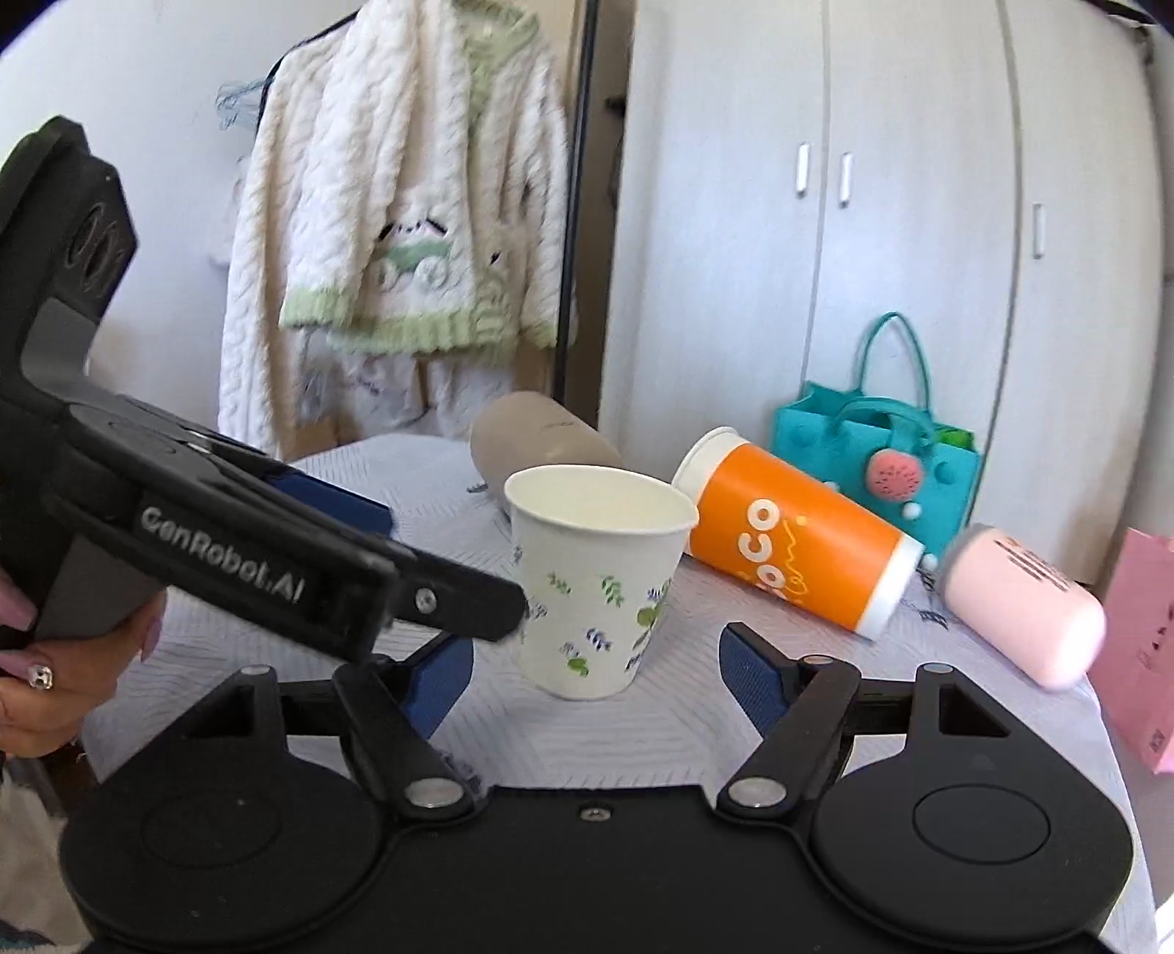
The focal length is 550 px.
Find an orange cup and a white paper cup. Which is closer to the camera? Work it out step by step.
Orange cup: pixel (772, 528), depth ≈ 26.8 cm
White paper cup: pixel (601, 538), depth ≈ 17.8 cm
Compare the depths: 17.8 < 26.8
Closer: white paper cup
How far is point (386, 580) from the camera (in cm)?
10.4
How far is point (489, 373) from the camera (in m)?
1.016
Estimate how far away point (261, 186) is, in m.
0.669
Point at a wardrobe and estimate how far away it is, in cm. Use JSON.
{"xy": [829, 166], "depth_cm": 69.6}
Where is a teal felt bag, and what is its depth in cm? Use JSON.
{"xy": [902, 465], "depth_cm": 61.4}
